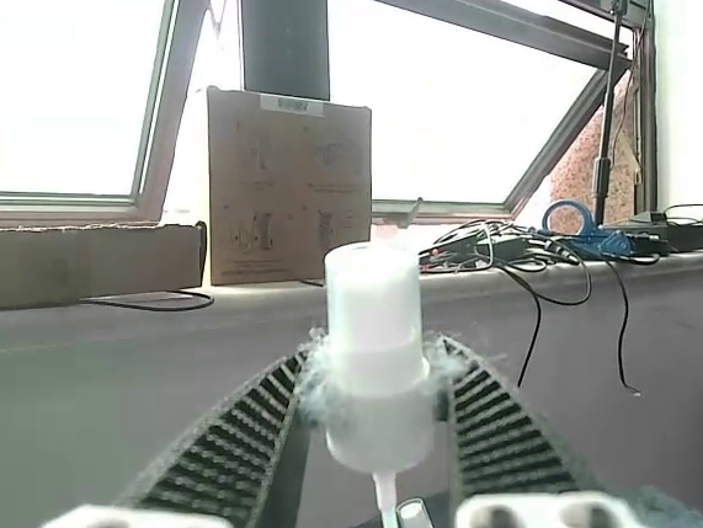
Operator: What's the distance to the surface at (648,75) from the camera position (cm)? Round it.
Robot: 127
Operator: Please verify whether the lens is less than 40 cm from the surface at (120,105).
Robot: No
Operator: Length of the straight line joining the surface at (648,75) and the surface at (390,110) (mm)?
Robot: 661
